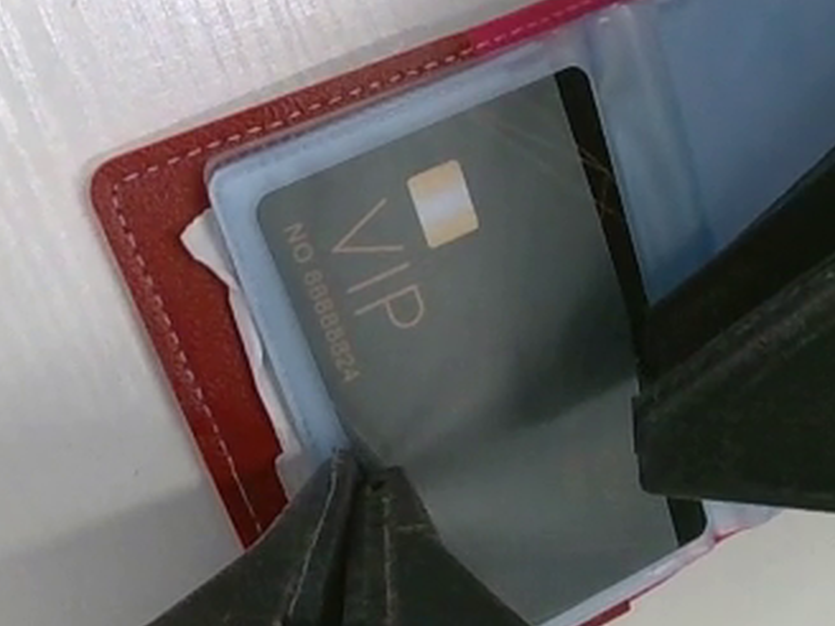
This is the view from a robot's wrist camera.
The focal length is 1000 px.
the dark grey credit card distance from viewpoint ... 14.7 cm
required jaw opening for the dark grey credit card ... 5.0 cm
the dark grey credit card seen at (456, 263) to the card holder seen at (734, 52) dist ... 5.8 cm
